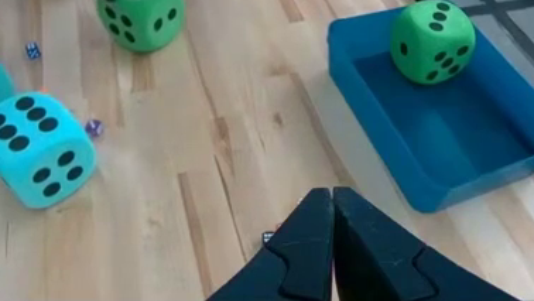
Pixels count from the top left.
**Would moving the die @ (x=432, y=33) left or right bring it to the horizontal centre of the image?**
Left

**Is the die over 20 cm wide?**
No

